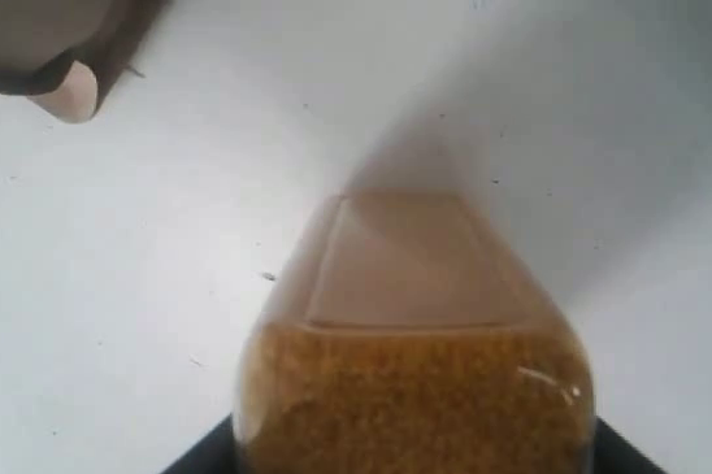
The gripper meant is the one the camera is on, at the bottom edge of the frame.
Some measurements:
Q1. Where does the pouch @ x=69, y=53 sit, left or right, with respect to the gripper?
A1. left

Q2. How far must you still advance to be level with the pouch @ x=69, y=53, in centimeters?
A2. 7.4

